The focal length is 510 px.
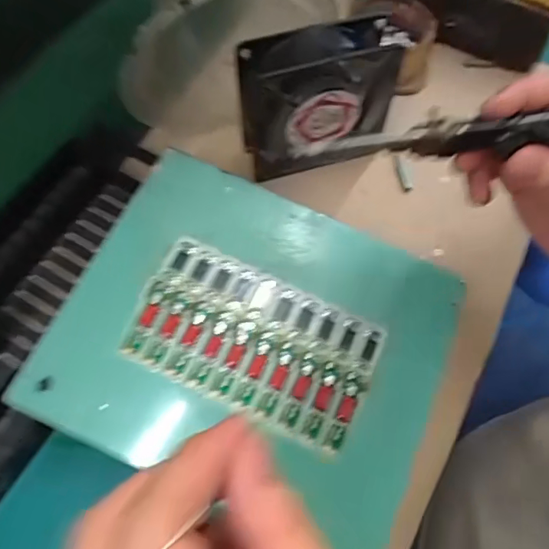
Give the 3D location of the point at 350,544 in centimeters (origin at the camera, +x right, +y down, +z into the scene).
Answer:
(4.7, 16.7, 31.7)

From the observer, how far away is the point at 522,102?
0.922 ft

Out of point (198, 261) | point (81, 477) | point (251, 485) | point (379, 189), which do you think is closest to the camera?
point (251, 485)

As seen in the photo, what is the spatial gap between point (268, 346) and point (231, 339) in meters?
0.026

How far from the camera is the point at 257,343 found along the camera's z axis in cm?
35.9

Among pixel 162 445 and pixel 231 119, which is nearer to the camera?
pixel 162 445

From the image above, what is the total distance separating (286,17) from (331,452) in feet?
1.102

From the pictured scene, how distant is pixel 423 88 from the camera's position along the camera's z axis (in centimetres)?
49.4

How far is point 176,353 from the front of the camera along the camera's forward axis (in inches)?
13.90

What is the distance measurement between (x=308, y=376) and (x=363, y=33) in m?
0.259

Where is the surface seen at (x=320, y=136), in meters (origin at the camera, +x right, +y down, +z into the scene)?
(0.038, -0.115, 0.424)

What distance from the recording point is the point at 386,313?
37.9 centimetres

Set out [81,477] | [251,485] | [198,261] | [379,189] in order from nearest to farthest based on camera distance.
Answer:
[251,485], [81,477], [198,261], [379,189]

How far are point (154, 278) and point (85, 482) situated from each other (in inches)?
5.52

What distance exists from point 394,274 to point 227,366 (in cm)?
14.3

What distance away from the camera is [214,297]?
368 mm

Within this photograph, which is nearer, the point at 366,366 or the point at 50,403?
the point at 50,403

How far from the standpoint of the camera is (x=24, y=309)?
0.401 m

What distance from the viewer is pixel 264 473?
0.160 m

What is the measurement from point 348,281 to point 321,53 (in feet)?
0.558

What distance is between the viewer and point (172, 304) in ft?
1.186

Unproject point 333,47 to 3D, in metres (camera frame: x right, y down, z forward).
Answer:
(0.043, -0.167, 0.374)

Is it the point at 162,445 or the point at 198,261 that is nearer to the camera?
the point at 162,445
